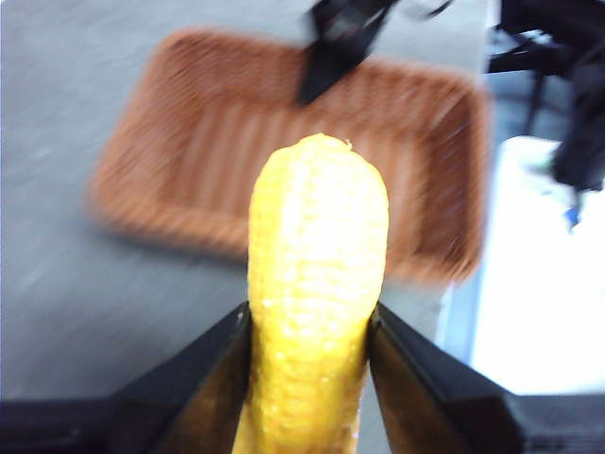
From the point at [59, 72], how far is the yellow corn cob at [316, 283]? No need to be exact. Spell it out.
Sixty-six centimetres.
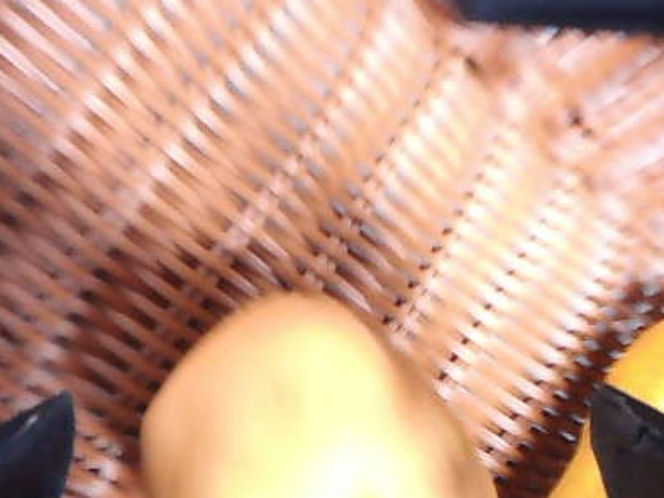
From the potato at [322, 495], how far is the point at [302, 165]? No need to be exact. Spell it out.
Eight centimetres.
